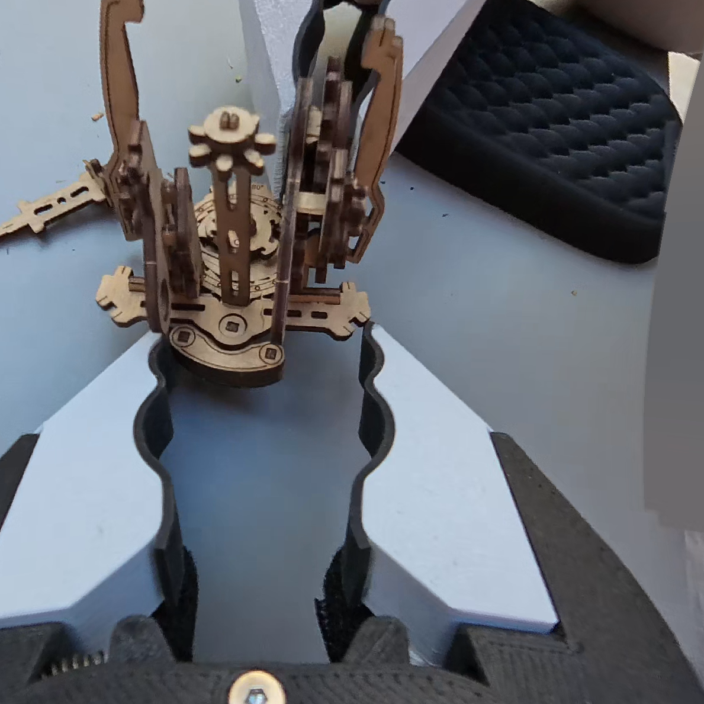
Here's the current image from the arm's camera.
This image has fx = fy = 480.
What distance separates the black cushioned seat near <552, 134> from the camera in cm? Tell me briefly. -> 23.9 cm, roughly.
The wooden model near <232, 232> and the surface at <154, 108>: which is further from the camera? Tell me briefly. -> The surface at <154, 108> is deeper.
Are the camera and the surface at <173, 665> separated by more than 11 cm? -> no
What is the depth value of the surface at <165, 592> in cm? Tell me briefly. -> The camera is 7.2 cm from the surface at <165, 592>.
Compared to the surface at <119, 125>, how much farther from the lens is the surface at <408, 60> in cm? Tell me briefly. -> Approximately 2.9 cm.
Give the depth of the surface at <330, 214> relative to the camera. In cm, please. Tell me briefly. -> The camera is 10.7 cm from the surface at <330, 214>.
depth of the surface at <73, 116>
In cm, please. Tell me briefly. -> Maybe 16.0 cm.
